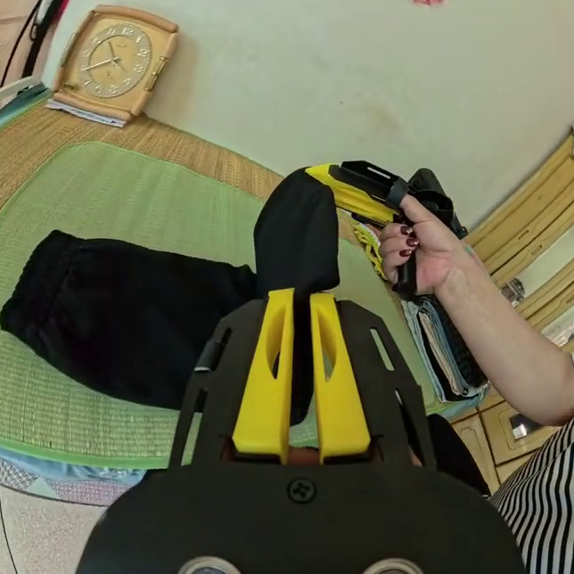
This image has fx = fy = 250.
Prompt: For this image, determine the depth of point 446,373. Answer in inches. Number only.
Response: 26.1

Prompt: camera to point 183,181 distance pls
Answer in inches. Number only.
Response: 24.2

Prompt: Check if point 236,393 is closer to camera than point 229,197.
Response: Yes

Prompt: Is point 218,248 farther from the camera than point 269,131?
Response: No

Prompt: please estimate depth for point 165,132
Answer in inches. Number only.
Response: 28.7

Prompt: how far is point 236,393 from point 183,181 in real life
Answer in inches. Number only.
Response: 26.8

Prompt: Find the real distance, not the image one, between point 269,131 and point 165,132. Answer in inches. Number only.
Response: 15.0

